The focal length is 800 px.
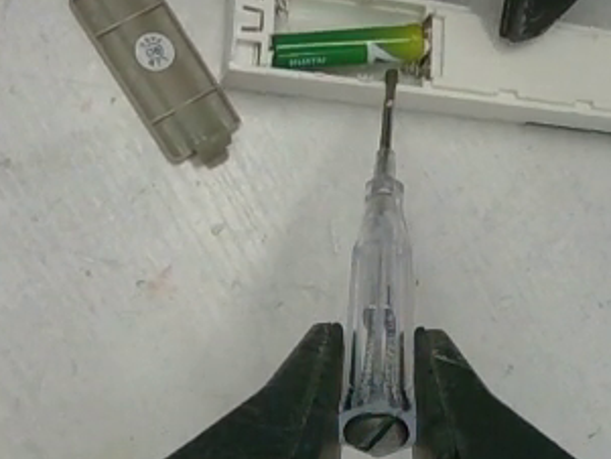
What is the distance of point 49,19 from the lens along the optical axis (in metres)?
0.234

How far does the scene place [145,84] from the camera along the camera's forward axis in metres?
0.236

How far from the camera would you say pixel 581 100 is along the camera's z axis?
245 mm

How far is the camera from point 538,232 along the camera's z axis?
10.18 inches

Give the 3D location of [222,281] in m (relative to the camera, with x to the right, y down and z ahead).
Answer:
(-0.024, 0.015, 0.237)

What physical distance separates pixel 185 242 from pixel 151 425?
0.172 feet

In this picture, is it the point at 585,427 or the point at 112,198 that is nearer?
the point at 112,198

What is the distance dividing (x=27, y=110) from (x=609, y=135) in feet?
0.608

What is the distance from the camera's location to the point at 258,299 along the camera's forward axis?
23.8 centimetres

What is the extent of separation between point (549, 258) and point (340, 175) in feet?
0.247

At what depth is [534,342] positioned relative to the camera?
0.835 ft

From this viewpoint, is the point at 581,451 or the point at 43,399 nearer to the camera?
the point at 43,399

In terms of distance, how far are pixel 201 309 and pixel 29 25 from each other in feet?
0.305

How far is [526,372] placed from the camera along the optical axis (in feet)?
0.830

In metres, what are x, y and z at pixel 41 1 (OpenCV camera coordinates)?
(-0.074, -0.064, 0.234)

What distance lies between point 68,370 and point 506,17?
0.158 meters

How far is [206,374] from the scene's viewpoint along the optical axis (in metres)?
0.233

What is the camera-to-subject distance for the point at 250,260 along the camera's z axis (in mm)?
239

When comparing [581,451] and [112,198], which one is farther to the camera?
[581,451]

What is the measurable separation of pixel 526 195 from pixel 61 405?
155 mm

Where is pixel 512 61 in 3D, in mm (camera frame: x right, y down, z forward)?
(64, -51, 241)
